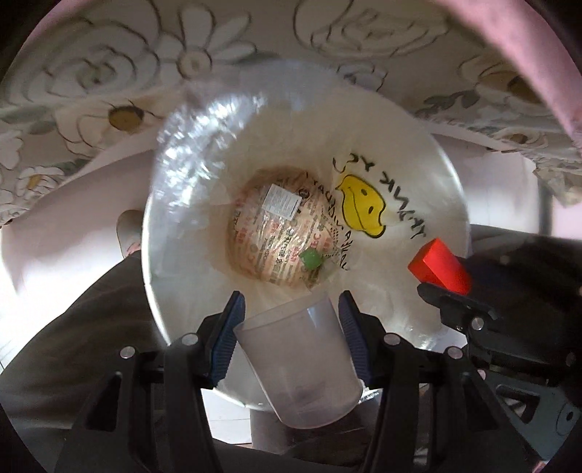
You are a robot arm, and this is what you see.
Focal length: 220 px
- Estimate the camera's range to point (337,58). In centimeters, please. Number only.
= 8.8
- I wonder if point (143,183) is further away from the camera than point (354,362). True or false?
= true
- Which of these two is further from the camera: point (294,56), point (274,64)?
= point (294,56)
